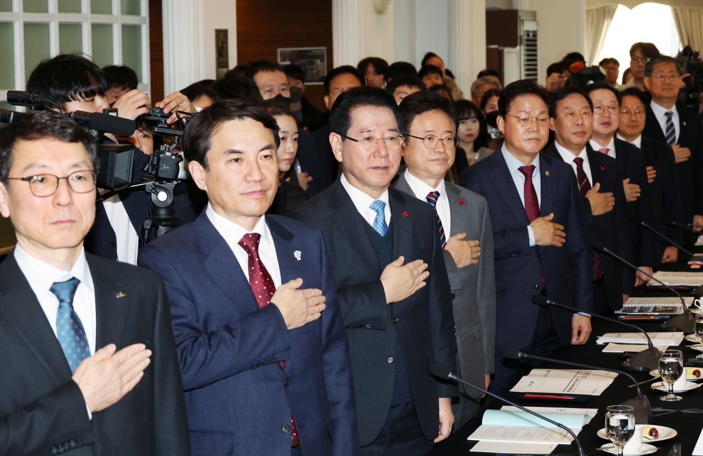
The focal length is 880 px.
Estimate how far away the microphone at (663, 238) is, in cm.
472.7
